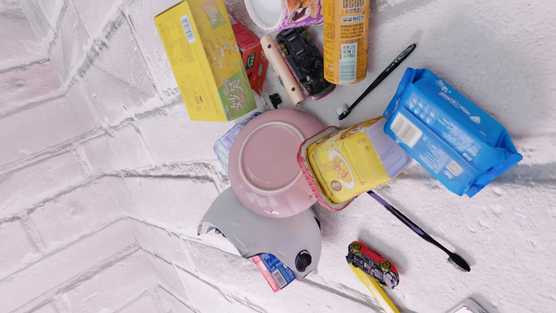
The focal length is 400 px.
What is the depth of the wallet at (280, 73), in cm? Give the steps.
Edge pixels: (263, 36), (299, 103)
True size ≈ 12.5 cm
Size in pixels = √((299 − 263)² + (103 − 36)²) = 76 px
Distance from the camera = focal length × true size / size in pixels = 400 × 12.5 / 76 = 65.8 cm
